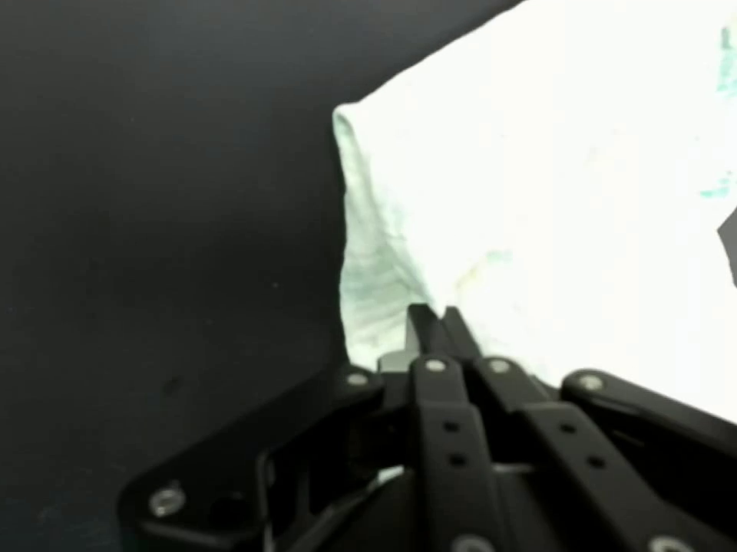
The camera is separated from the cloth at column 570, row 177 by 17 centimetres.
The camera is separated from the surface at column 499, row 320 by 17 centimetres.
The camera is separated from the surface at column 429, row 285 by 16 centimetres.
The camera is separated from the surface at column 350, row 92 by 17 centimetres.
The camera is separated from the surface at column 259, row 219 by 18 centimetres.
The camera is separated from the surface at column 18, row 54 by 16 centimetres.
